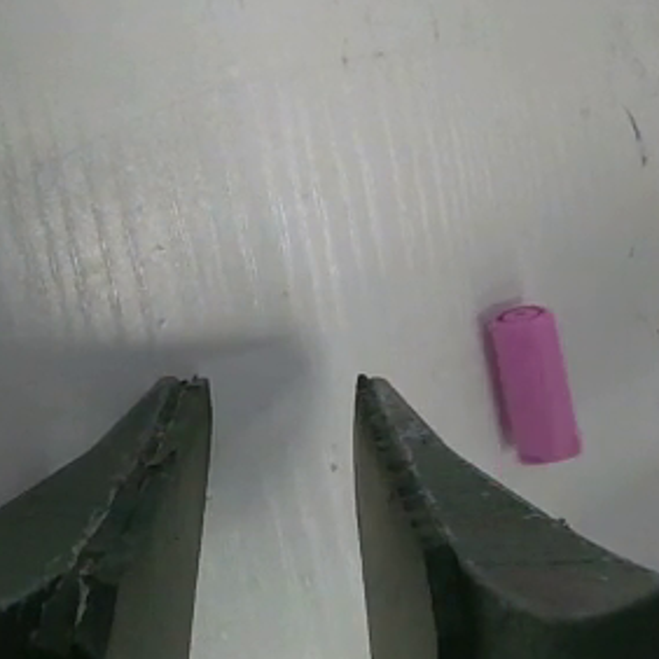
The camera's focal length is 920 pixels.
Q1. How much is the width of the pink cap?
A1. 0.5 inches

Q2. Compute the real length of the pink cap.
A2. 1.3 inches

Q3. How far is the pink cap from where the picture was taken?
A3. 7.1 inches

